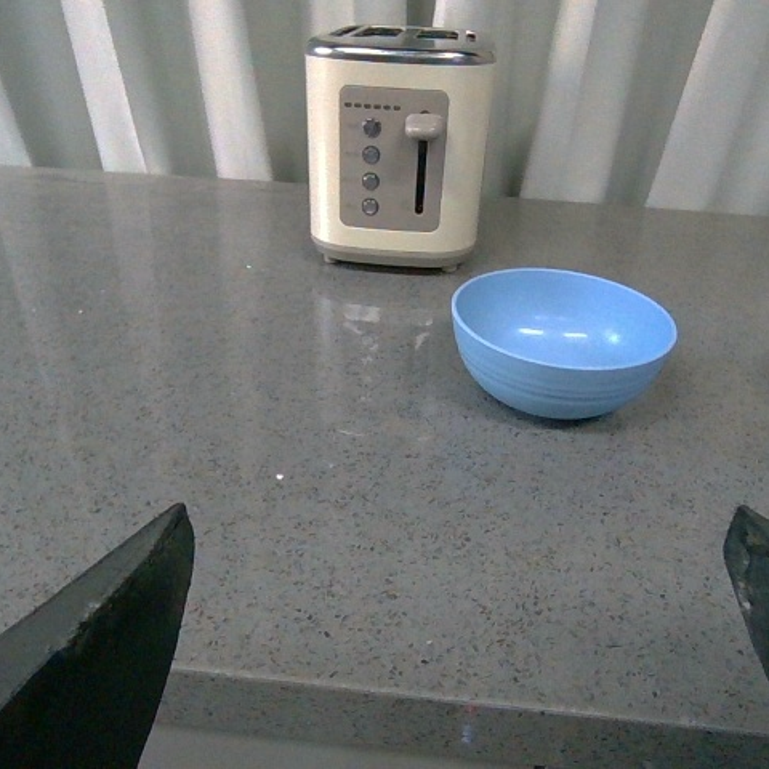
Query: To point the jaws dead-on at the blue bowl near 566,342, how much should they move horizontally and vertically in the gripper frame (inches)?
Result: 4.4 inches right and 4.9 inches down.
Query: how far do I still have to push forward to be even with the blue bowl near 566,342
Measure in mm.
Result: 329 millimetres.
